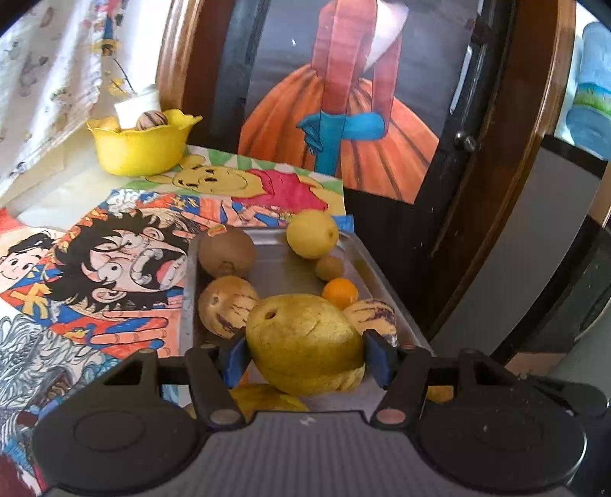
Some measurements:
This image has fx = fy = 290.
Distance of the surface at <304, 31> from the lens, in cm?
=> Approximately 56.9cm.
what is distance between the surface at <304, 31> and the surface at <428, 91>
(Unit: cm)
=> Approximately 40.0cm.
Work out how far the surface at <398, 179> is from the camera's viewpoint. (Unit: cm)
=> Approximately 84.4cm.
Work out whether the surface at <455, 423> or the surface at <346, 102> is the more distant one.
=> The surface at <346, 102>.
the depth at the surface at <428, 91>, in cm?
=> Approximately 67.1cm.
